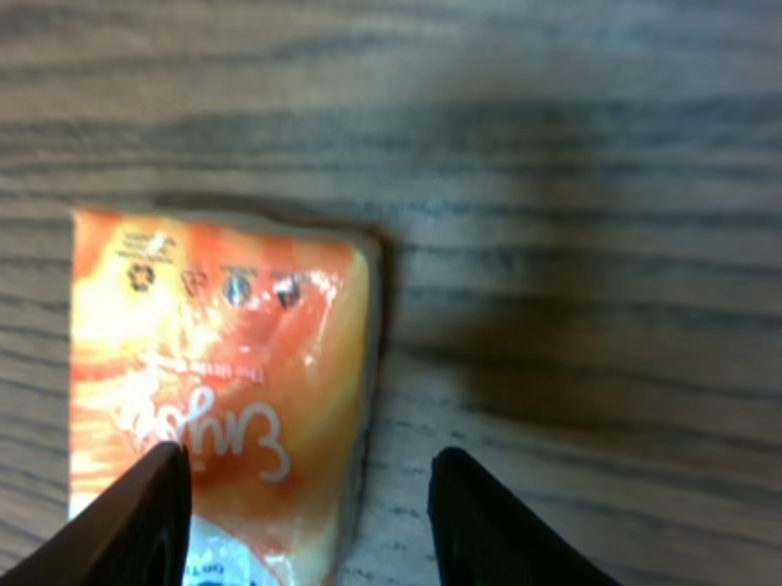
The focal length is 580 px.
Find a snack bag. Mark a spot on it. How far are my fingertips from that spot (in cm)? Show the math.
Where the fingertips would meet: at (314, 474), depth ≈ 9.5 cm
Snack bag: at (223, 323), depth ≈ 9.3 cm
Ahead = object depth - fingertip depth = 9.3 - 9.5 = -0.2 cm
Right of the fingertips ≈ -1.5 cm
Down from the fingertips ≈ -2.5 cm
Distance = √(ahead² + right² + down²) = √((-0.2)² + (-1.5)² + (-2.5)²) = 2.9 cm
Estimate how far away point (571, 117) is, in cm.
9.8
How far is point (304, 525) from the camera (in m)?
0.094
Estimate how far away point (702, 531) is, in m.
0.101
